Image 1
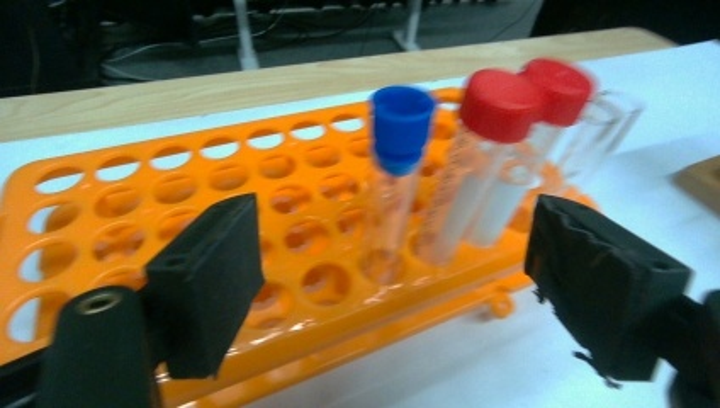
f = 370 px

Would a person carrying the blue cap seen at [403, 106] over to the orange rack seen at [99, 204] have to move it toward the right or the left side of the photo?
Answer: Left
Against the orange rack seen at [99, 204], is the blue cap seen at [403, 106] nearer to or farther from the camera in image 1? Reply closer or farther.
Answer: Closer
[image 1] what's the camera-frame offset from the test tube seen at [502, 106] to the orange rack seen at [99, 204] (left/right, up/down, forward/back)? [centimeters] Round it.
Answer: 14 centimeters left, then 2 centimeters down, then 6 centimeters forward
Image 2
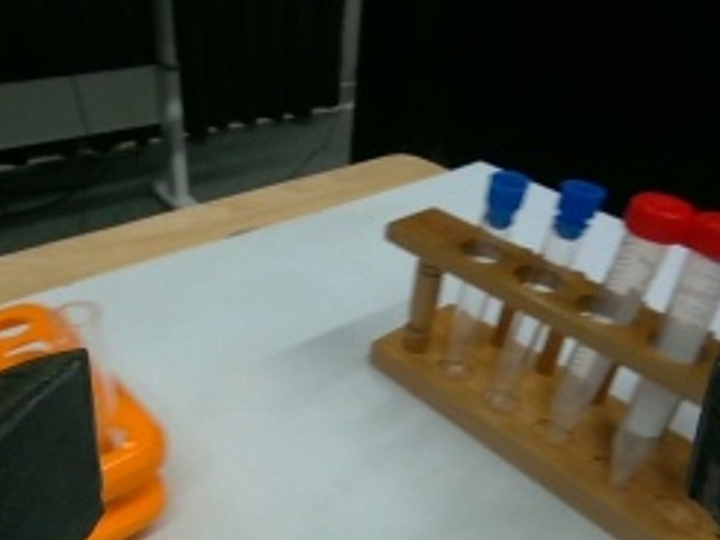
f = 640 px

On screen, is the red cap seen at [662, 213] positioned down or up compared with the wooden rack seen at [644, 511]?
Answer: Up
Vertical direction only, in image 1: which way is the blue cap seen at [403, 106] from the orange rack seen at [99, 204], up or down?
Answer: Up
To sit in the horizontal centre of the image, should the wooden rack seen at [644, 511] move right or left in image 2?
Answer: Left
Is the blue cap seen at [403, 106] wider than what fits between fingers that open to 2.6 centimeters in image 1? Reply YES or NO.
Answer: NO
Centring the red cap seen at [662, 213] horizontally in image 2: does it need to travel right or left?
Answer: Left
